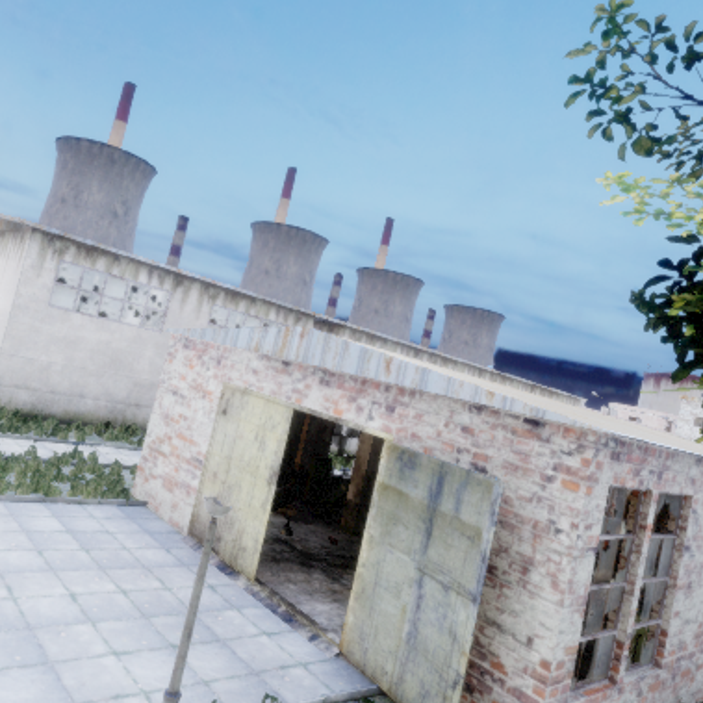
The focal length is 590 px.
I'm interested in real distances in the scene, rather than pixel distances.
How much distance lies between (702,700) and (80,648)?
12.7 metres

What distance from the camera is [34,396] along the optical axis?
78.5 feet

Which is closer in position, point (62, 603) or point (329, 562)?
point (62, 603)

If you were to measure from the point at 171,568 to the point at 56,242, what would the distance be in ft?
55.0

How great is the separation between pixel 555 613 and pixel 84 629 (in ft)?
23.4

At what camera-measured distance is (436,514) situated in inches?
392

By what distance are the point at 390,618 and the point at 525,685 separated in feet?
7.33

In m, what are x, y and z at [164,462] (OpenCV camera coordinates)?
(-5.38, 3.16, 16.47)

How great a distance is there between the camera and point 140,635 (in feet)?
31.8

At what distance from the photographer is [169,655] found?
9.37 m

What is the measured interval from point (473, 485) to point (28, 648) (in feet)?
23.0

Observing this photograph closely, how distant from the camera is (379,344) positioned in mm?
38931

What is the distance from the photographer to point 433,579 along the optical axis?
32.0ft

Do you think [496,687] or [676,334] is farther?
[496,687]

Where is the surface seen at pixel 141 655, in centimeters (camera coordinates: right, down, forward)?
(-329, 471, 913)

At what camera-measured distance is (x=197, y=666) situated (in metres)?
9.32

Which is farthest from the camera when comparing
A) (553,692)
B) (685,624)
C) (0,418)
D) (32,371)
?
(32,371)

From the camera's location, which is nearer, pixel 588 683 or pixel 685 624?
pixel 588 683

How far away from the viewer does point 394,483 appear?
35.6ft

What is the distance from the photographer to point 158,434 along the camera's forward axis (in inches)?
668

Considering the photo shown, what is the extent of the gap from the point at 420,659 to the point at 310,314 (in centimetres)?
2595

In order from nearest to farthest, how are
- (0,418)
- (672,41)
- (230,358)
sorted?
(672,41)
(230,358)
(0,418)

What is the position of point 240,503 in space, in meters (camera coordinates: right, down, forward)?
(-2.67, 3.54, 13.85)
